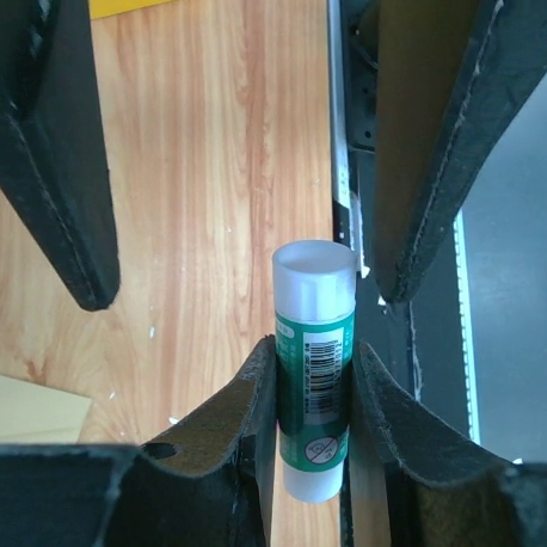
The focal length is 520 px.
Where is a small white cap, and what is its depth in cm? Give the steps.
Pixel: (313, 486)
Edge pixels: (284, 483), (342, 483)
Span in pixels = 342 - 284 = 58 px
Real span ≈ 1.6 cm
Distance = focal length * real span / span in pixels = 520 * 1.6 / 58 = 14.3 cm
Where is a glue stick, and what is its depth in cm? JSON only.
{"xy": [313, 263], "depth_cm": 11.5}
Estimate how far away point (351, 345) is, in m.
0.125
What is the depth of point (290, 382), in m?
0.126
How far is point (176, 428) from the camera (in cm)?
8.5
